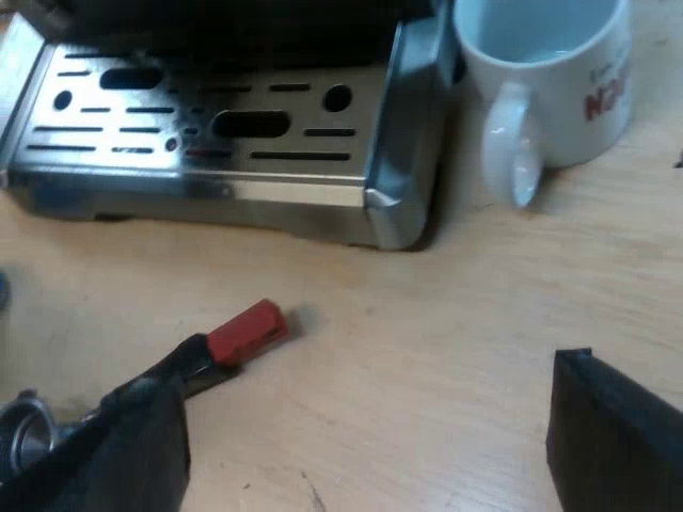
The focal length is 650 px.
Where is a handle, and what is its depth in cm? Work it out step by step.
Position in the image: (510, 155)
Endpoints: (511, 82), (511, 205)
Span in the image = 205 - 82 = 123 px
Real span ≈ 6.3 cm
Distance from the camera = focal length · real span / span in the image = 650 · 6.3 / 123 = 33.3 cm
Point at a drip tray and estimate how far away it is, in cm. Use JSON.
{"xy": [295, 143], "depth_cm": 38.0}
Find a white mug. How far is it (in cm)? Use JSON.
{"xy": [537, 91], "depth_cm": 30.7}
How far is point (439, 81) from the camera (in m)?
0.375
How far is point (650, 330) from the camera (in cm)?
32.5
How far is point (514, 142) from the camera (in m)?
0.307
